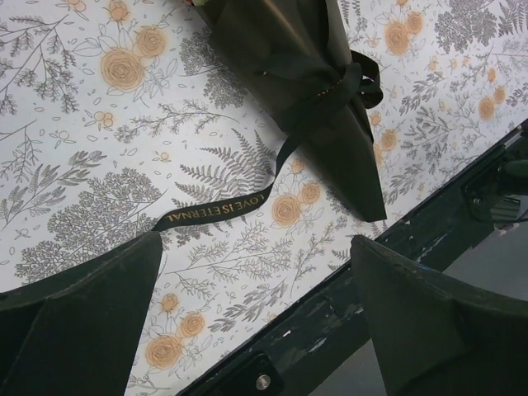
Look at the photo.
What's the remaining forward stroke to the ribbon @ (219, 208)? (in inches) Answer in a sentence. Moving straight along its axis, the tool tip reaches the level of the ribbon @ (219, 208) after 5.7 inches.
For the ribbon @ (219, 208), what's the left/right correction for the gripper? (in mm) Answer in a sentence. With respect to the gripper tips, the lateral displacement of the ribbon @ (219, 208) is 43 millimetres left.
